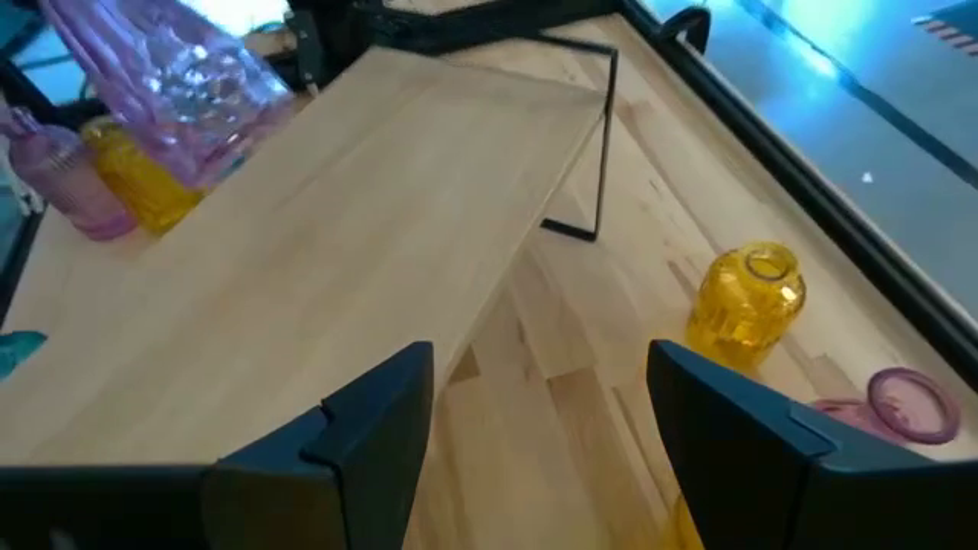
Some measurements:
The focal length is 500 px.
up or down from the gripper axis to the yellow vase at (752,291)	Down.
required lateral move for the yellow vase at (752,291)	Right.
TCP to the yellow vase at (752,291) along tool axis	18.4 centimeters.
